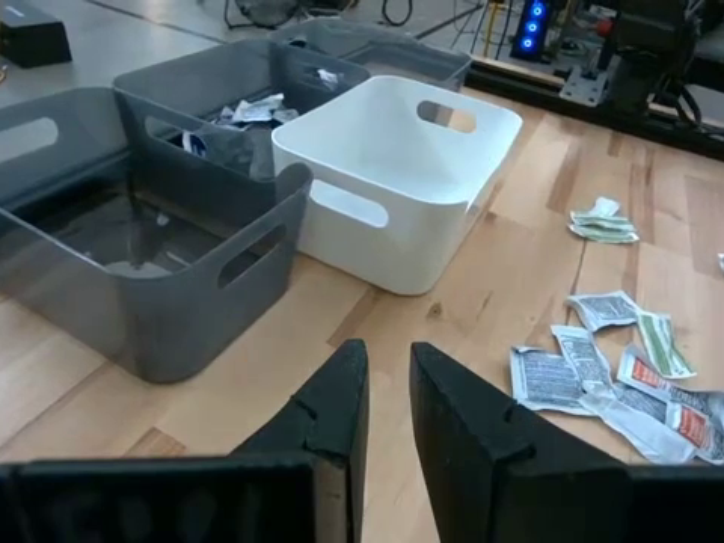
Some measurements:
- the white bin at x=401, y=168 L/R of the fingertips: right
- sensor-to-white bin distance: 48.4 cm
